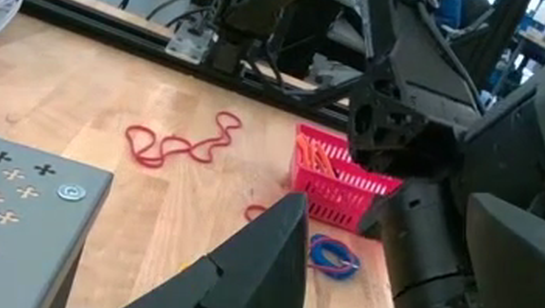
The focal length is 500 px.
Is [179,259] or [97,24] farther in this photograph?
[97,24]

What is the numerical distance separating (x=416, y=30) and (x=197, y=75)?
0.471 meters

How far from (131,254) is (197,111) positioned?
28.8 cm

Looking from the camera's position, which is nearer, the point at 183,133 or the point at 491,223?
the point at 491,223

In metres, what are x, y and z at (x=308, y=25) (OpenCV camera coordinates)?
(0.082, -0.288, 1.116)

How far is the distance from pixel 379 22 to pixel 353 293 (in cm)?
24.0

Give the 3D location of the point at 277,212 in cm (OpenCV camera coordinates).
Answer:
(0.1, 1.1, 9.5)

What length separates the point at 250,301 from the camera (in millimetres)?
65

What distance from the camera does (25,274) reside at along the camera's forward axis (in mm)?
166

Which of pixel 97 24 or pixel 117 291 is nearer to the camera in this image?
pixel 117 291

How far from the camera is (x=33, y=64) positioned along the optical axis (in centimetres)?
59.2

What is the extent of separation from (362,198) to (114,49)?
41.8 centimetres

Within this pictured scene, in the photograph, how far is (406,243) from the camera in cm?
23.8

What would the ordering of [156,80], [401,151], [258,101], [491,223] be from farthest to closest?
[258,101] → [156,80] → [401,151] → [491,223]

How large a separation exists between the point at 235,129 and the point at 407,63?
1.237 ft

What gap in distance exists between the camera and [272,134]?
2.204 feet

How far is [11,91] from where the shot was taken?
52.7 centimetres

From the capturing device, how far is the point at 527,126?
18.8 centimetres

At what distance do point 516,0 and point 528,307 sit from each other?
0.723 m

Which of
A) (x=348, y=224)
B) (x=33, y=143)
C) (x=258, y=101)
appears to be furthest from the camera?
(x=258, y=101)

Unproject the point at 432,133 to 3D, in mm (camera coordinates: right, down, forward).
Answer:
(80, -10, 244)

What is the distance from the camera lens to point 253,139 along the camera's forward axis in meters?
0.638

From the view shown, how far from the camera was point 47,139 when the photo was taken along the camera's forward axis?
1.571 feet
